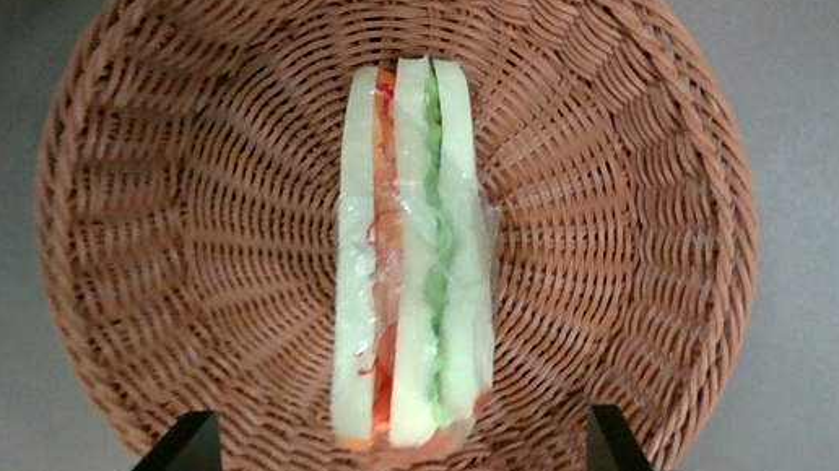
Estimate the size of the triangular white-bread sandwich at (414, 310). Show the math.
Physical size ≈ 15.3 cm
Opposite edges: (409, 462), (424, 57)
Apparent size = √((424 − 409)² + (462 − 57)²) = 405 px
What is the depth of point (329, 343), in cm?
30.3
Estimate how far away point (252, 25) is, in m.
0.269
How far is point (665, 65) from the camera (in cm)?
22.8
